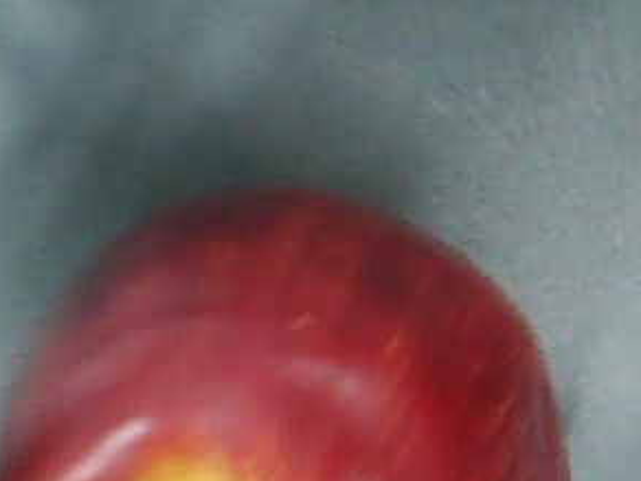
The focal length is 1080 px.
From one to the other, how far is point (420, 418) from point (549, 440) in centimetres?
2.8

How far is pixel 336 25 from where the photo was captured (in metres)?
0.178

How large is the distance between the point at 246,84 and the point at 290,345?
0.239ft

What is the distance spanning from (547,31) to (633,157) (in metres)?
0.024

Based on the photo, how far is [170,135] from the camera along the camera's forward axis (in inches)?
7.16

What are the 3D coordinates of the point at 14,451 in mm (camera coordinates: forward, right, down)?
(123, -35, 24)

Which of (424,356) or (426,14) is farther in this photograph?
(426,14)

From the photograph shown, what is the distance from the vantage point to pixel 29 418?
12.4 centimetres

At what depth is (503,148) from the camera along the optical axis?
176mm

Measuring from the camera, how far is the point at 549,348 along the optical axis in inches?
6.97

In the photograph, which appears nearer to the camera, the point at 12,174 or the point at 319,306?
the point at 319,306

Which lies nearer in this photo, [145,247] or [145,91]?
[145,247]

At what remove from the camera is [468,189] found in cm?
17.7

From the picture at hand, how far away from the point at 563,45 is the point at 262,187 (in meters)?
0.053

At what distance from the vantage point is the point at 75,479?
113 millimetres

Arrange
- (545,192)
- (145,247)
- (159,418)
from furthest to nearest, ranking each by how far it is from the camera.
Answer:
(545,192), (145,247), (159,418)

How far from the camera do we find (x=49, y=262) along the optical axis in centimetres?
18.5

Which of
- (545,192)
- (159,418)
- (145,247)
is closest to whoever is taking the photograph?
(159,418)

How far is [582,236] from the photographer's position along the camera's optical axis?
17.6 cm

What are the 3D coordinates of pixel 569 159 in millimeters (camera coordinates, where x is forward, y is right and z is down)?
(175, 40, -13)

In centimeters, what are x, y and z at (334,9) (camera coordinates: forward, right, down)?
(17.8, 0.2, -3.7)

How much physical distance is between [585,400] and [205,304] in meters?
0.080
